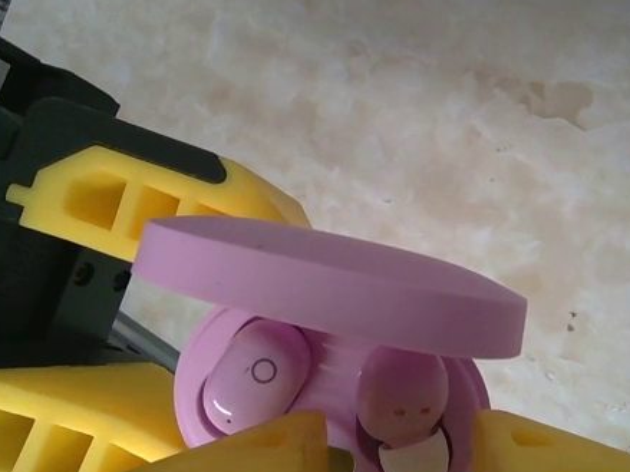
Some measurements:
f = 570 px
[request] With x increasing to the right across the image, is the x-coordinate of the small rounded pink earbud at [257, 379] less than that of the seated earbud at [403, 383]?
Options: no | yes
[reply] yes
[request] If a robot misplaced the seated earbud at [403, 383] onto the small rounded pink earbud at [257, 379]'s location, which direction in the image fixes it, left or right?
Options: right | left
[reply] right
